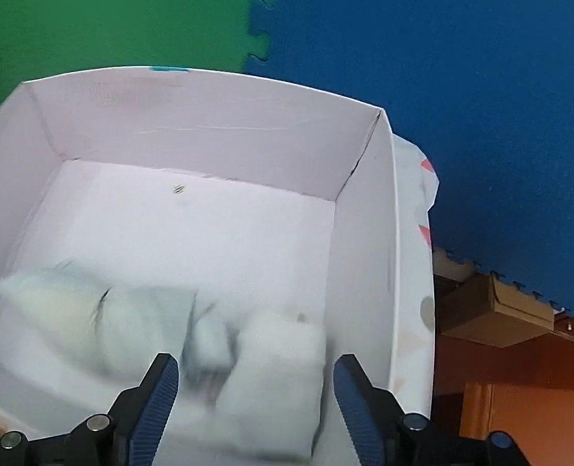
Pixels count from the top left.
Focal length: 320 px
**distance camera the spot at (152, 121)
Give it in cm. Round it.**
About 24 centimeters.

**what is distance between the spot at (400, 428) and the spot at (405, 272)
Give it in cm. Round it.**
About 22 centimeters.

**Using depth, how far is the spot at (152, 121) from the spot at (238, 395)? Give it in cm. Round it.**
About 22 centimeters.

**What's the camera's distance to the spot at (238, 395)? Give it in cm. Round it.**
About 16 centimeters.

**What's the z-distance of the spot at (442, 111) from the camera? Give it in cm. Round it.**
About 34 centimeters.

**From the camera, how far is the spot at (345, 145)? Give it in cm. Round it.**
About 24 centimeters.

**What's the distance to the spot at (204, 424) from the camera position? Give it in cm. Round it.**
About 19 centimeters.

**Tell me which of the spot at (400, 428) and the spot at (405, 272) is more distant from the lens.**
The spot at (405, 272).

